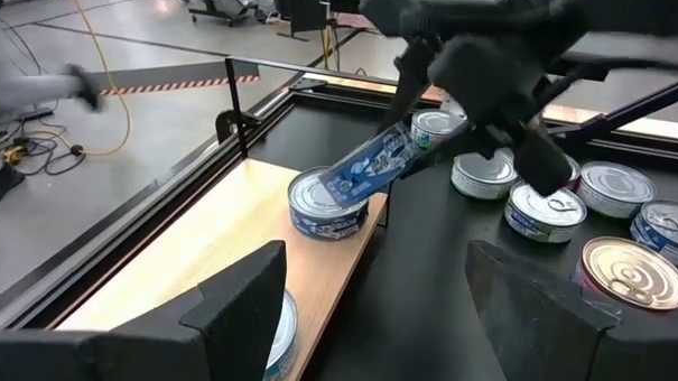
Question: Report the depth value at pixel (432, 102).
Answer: 691 millimeters.

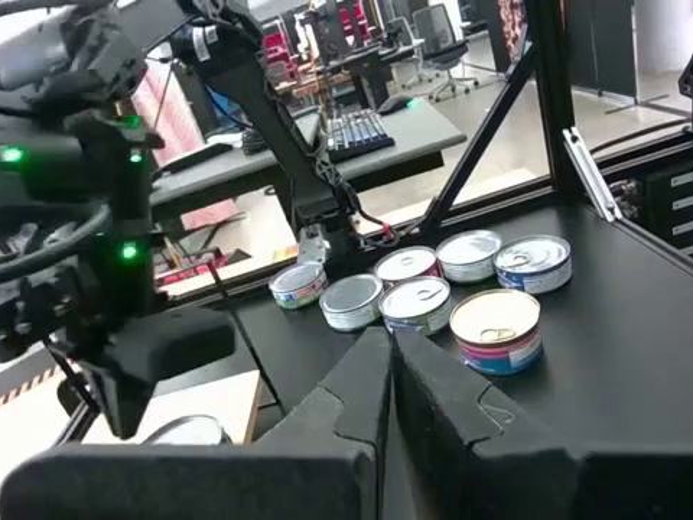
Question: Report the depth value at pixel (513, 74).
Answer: 648 millimeters.

